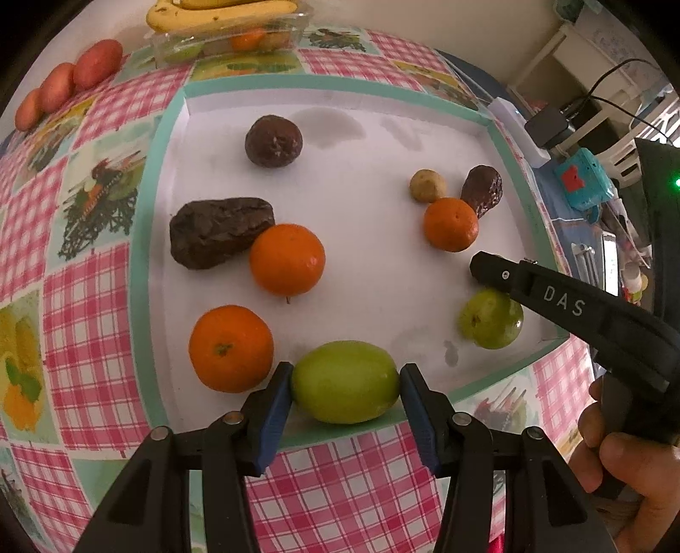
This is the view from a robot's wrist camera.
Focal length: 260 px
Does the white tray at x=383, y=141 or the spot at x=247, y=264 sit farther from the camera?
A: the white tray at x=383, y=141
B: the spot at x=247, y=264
A
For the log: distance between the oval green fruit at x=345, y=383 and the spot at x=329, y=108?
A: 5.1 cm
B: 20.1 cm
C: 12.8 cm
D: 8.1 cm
B
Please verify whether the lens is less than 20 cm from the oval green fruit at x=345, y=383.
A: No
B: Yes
B
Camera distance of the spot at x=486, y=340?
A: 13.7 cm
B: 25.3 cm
A
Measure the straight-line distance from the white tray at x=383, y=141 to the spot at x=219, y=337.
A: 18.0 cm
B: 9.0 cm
A
